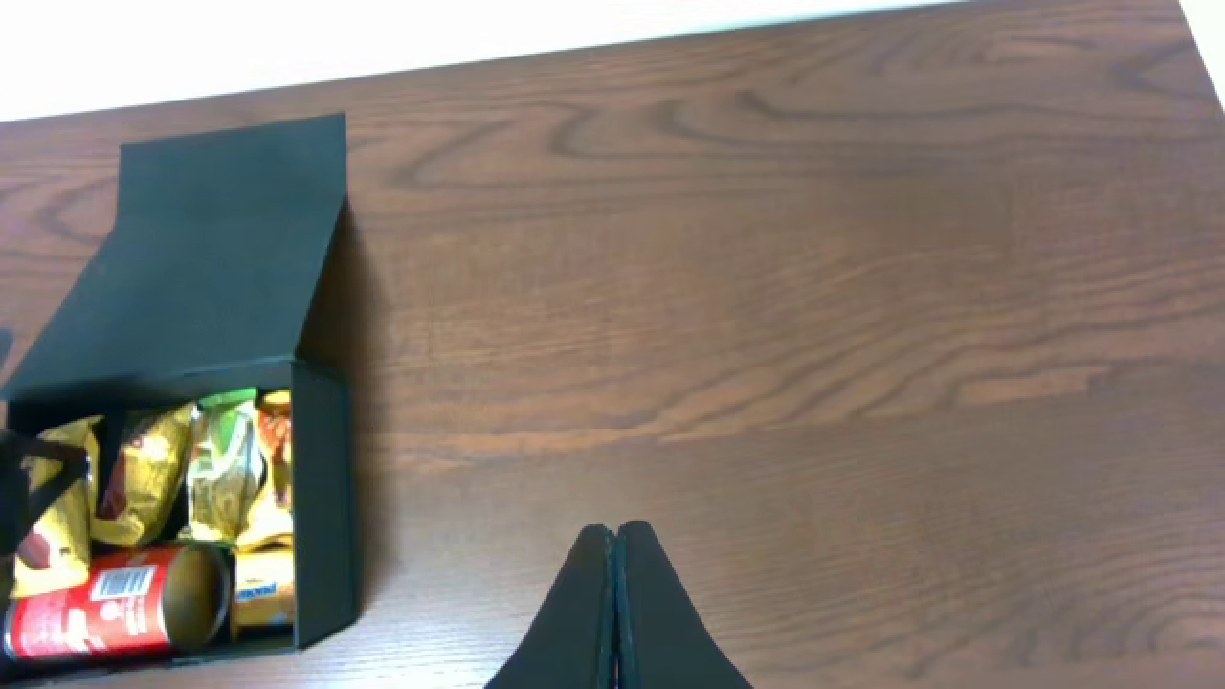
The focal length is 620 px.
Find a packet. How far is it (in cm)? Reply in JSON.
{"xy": [146, 475], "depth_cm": 43.9}
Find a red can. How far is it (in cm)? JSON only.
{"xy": [150, 603], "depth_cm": 38.5}
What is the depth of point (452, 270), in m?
0.51
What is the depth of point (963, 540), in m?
0.44
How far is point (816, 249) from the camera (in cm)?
49.7
